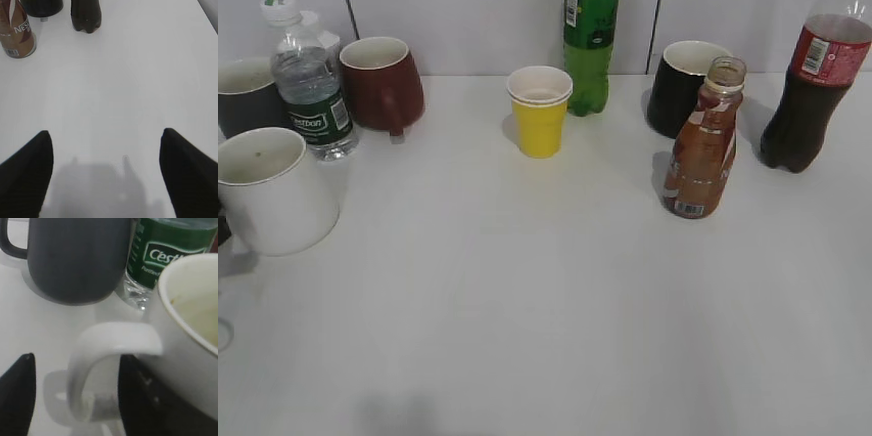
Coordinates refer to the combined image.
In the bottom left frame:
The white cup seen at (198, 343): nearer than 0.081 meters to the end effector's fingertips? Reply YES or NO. YES
